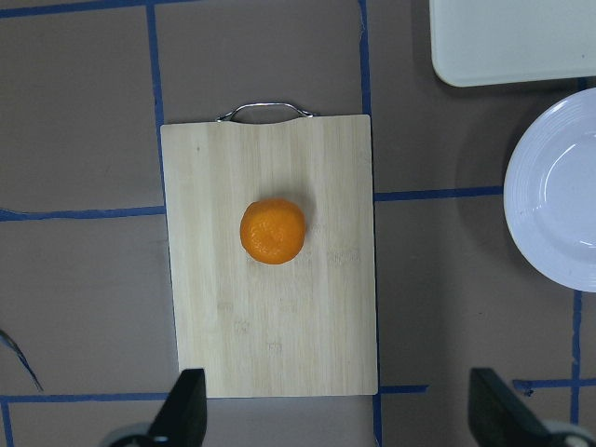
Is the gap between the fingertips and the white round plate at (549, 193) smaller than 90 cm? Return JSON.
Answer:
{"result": true}
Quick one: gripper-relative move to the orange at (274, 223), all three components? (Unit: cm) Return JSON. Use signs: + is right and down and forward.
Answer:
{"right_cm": -3.9, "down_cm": -3.0, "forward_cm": 28.2}
